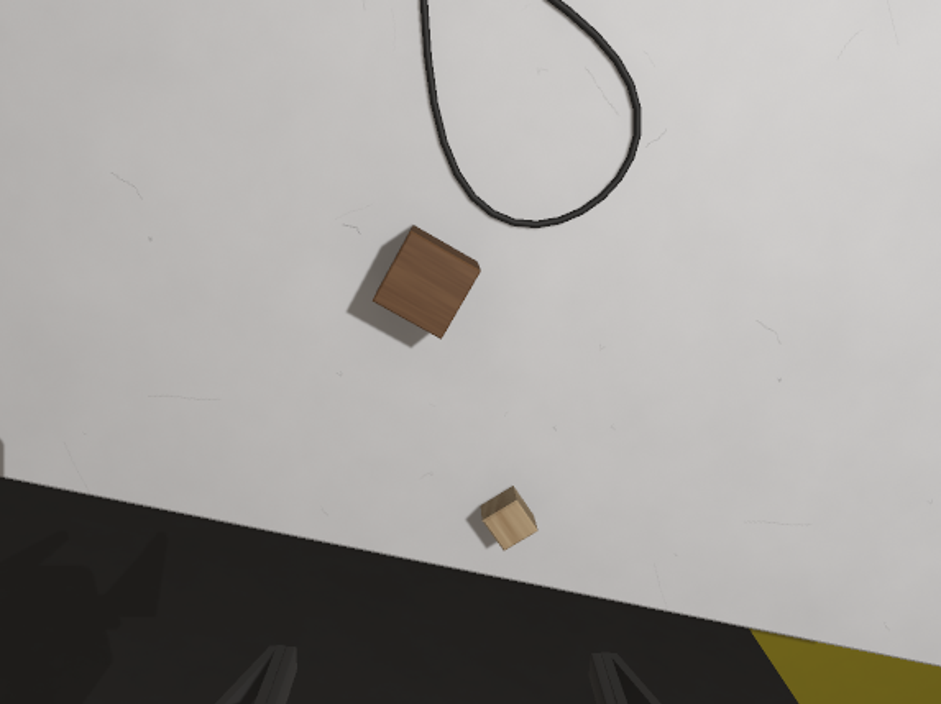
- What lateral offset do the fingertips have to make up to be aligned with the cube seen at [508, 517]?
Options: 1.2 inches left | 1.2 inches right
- 1.2 inches right
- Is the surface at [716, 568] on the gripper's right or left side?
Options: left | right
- right
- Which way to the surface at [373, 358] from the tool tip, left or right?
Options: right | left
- left
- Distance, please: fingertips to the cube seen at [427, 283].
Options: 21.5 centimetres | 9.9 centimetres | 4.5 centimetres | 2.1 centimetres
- 21.5 centimetres
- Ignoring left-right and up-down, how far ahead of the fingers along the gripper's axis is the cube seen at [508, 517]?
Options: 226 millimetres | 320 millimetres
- 226 millimetres
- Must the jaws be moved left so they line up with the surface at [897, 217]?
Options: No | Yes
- No
